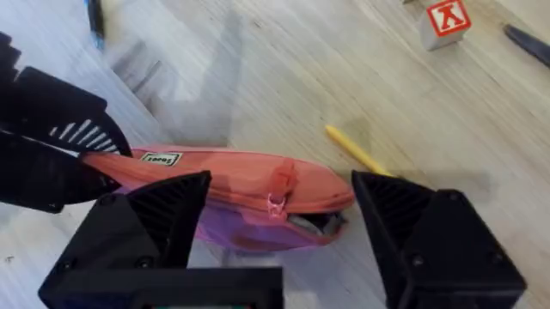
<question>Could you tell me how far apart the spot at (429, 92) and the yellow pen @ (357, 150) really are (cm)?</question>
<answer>8.9cm</answer>
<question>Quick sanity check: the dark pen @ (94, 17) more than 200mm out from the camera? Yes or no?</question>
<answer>yes</answer>
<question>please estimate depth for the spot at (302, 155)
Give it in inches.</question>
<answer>12.2in</answer>
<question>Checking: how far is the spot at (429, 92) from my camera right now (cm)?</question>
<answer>29.8cm</answer>
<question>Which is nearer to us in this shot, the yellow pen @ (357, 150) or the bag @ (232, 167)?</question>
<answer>the bag</answer>
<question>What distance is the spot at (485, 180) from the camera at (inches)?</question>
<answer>11.1in</answer>
